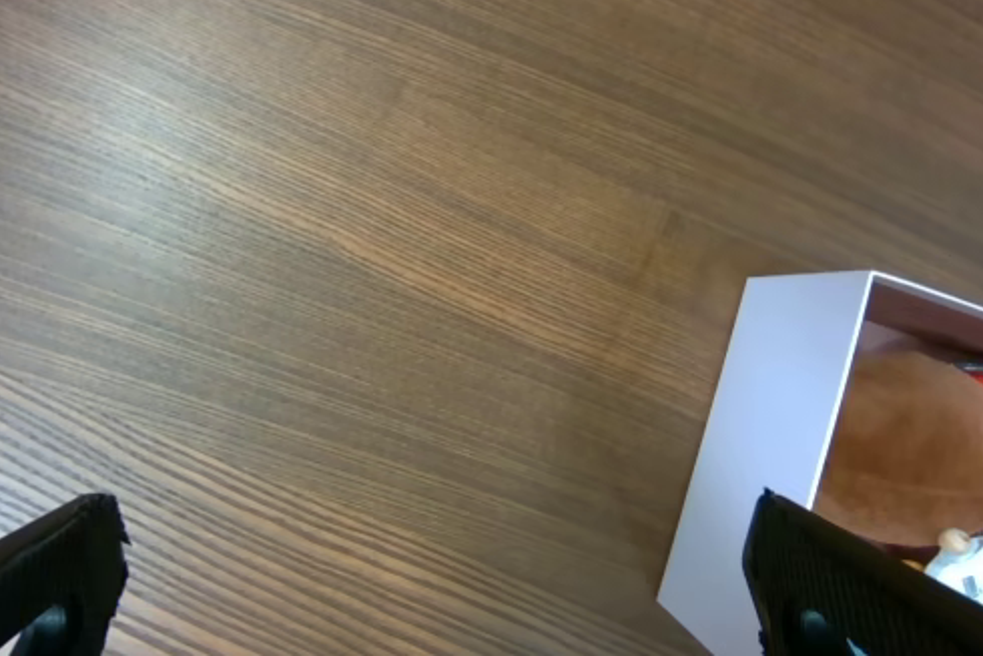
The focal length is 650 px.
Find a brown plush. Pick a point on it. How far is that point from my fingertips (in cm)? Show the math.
Where the fingertips would meet: at (431, 526), depth ≈ 9.5 cm
Brown plush: at (915, 482), depth ≈ 29.4 cm
Ahead = object depth − fingertip depth = 29.4 − 9.5 = 19.9 cm
Right of the fingertips ≈ 21.9 cm
Down from the fingertips ≈ 5.1 cm
Total distance = √(ahead² + right² + down²) = √(19.9² + 21.9² + 5.1²) = 30.0 cm
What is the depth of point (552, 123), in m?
0.358
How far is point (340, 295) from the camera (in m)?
0.342
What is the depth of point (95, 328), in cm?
32.6
